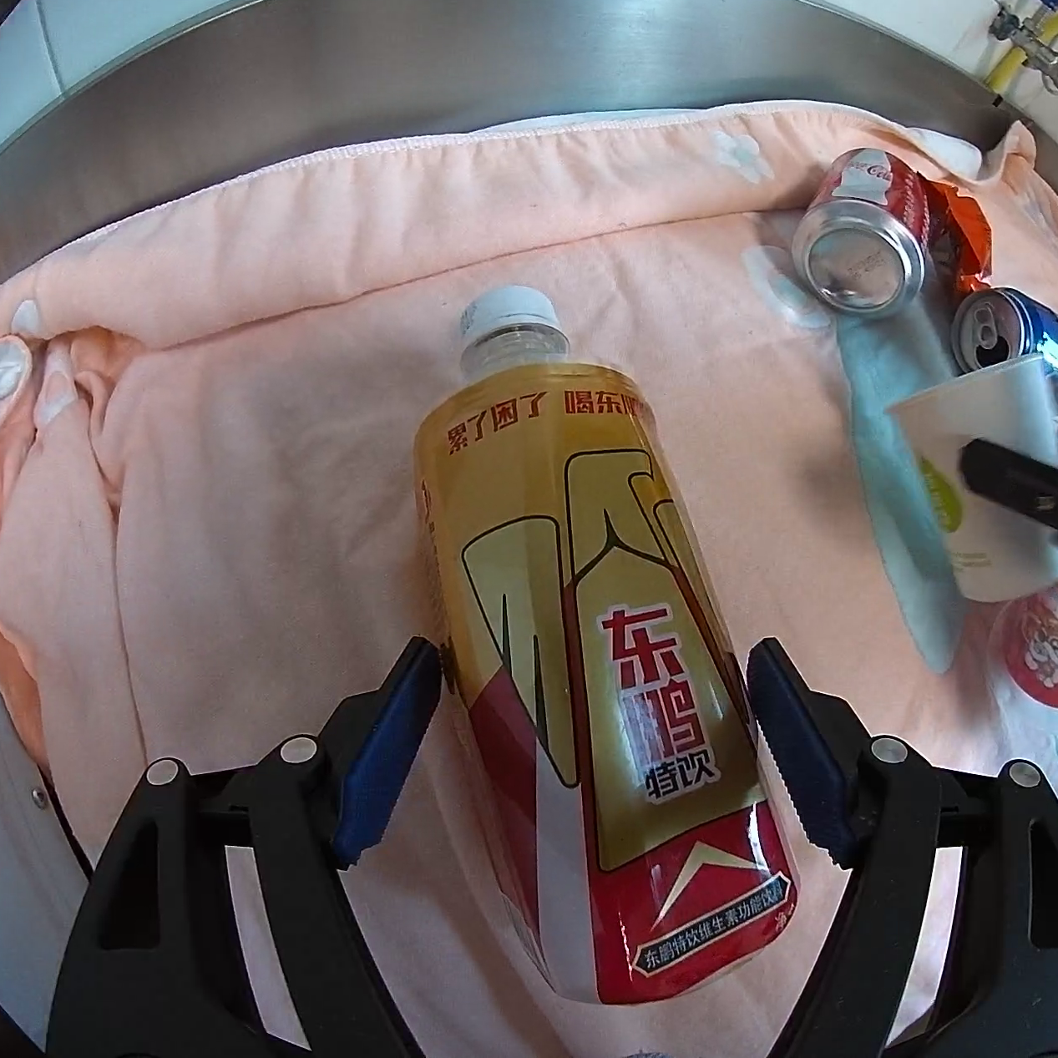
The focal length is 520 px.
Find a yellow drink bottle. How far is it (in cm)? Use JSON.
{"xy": [574, 558], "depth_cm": 9.8}
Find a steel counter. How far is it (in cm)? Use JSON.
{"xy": [424, 98], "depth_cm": 16.6}
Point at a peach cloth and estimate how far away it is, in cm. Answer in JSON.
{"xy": [257, 474], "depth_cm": 14.5}
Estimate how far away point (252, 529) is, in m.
0.139
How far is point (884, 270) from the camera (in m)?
0.185
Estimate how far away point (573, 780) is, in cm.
8.2
